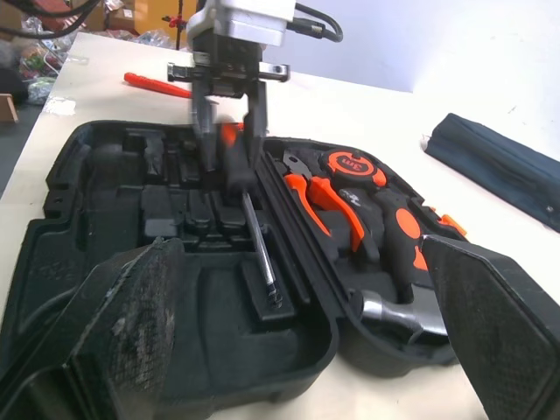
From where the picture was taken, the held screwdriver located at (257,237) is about 0.21 m away.
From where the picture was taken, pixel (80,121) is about 0.33 m away.
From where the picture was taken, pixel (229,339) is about 0.17 m away.
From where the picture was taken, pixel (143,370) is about 0.07 m away.
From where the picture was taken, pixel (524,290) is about 0.06 m away.
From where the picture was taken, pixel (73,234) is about 0.19 m away.
